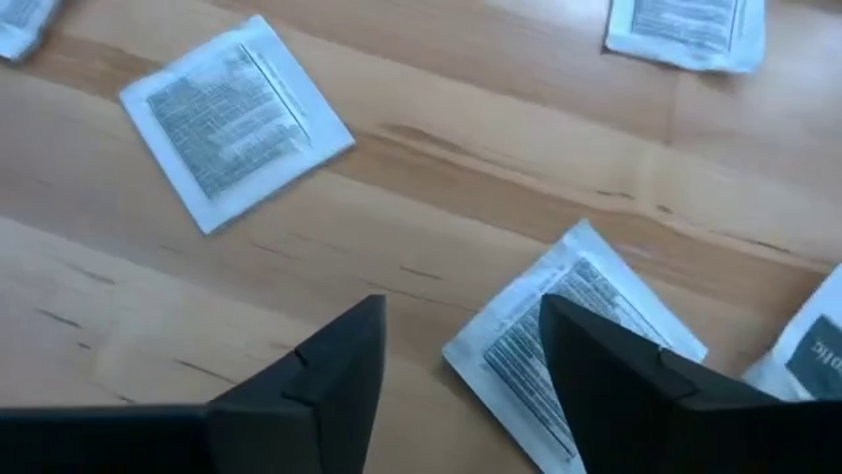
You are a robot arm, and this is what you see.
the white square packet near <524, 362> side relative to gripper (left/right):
right
